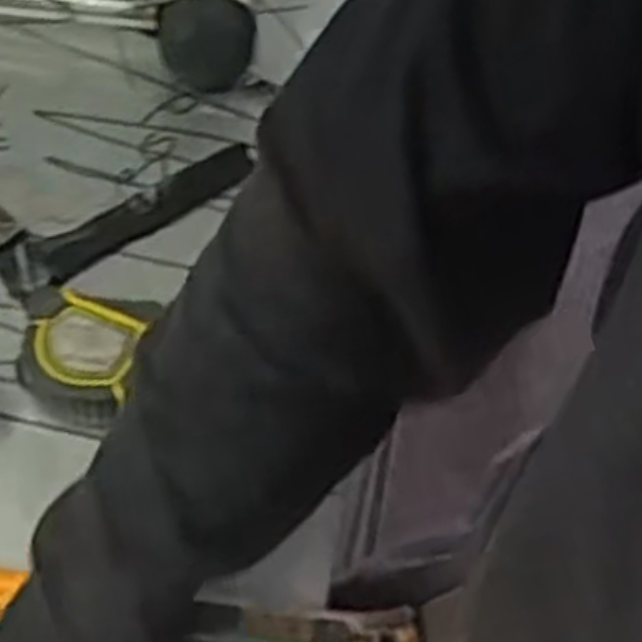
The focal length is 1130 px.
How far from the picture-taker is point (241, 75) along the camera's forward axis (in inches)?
27.55

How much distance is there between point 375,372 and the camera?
424 millimetres

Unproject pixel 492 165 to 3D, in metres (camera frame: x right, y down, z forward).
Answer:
(0.053, -0.049, 0.351)

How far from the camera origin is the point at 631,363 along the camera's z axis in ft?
0.980

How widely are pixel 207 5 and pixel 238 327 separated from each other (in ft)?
1.045

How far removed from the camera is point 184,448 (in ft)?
1.380

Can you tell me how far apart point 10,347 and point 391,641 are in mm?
251

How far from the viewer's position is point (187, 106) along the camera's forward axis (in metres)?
0.708

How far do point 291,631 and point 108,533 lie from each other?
13.4cm

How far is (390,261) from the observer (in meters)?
0.404

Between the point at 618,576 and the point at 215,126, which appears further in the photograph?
the point at 215,126

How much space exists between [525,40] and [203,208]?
376mm

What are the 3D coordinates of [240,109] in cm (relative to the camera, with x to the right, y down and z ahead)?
(-5.2, -13.5, 71.0)

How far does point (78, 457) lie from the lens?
58.6cm

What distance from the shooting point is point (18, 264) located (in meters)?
0.626

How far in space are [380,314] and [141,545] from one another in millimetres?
124

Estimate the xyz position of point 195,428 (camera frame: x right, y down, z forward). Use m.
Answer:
(-0.046, 0.039, 0.419)

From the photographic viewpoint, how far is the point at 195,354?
16.41 inches

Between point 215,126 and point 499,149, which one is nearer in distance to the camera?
point 499,149

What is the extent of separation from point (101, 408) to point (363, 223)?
221 mm
